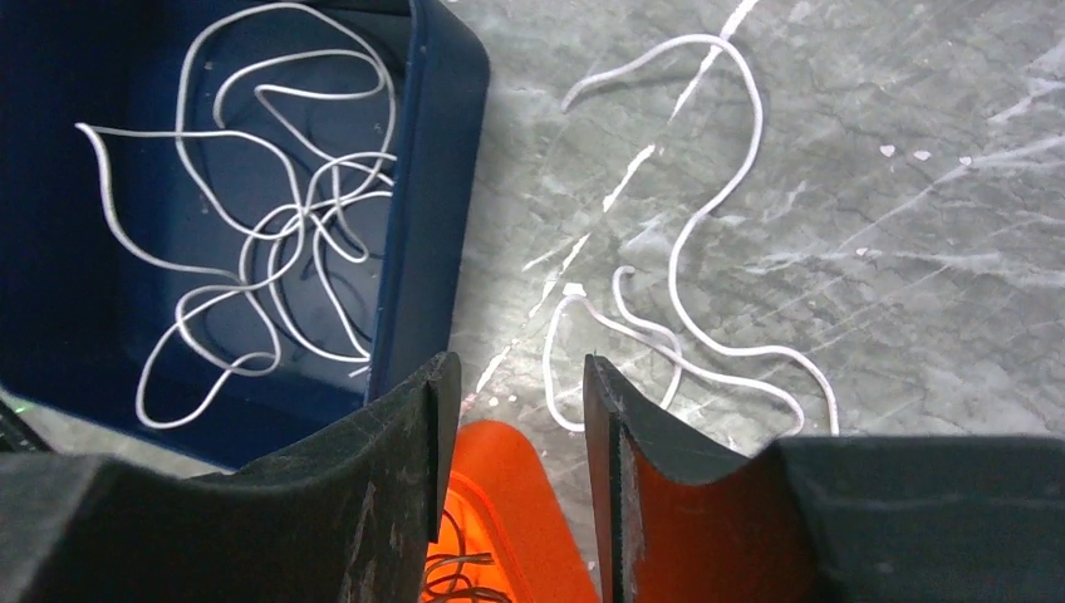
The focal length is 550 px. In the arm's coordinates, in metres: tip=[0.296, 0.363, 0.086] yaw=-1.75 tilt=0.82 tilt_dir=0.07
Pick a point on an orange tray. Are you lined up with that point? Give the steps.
Orange tray: at (500, 503)
Spot straight below the gripper: (576, 329)
Gap right in the picture ~ -0.018 m
Gap up in the picture ~ -0.056 m
Picture right, in the arm's axes = (cos(yaw), sin(yaw)) = (cos(-1.75), sin(-1.75)) = (-0.178, -0.984)
Picture up, in the arm's axes = (-sin(yaw), cos(yaw)) = (0.984, -0.178)
Move = gap right * picture right + gap up * picture up = -0.018 * (-0.178, -0.984) + (-0.056) * (0.984, -0.178) = (-0.052, 0.028) m
Goal = tip + move = (0.296, 0.363) + (-0.052, 0.028) = (0.244, 0.391) m
Length of the move = sqrt((-0.052)**2 + 0.028**2) = 0.059 m
Lined up (within 0.02 m)? 0.059 >= 0.02, so no
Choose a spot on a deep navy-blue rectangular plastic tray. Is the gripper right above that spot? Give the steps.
Deep navy-blue rectangular plastic tray: at (91, 50)
Spot straight below the gripper: (576, 329)
Gap right in the picture ~ -0.216 m
Gap up in the picture ~ 0.122 m
Picture right, in the arm's axes = (cos(yaw), sin(yaw)) = (cos(-1.75), sin(-1.75)) = (-0.178, -0.984)
Picture up, in the arm's axes = (-sin(yaw), cos(yaw)) = (0.984, -0.178)
Move = gap right * picture right + gap up * picture up = -0.216 * (-0.178, -0.984) + 0.122 * (0.984, -0.178) = (0.158, 0.191) m
Goal = tip + move = (0.296, 0.363) + (0.158, 0.191) = (0.454, 0.554) m
Length of the move = sqrt(0.158**2 + 0.191**2) = 0.248 m
Lined up (within 0.02 m)? 0.248 >= 0.02, so no
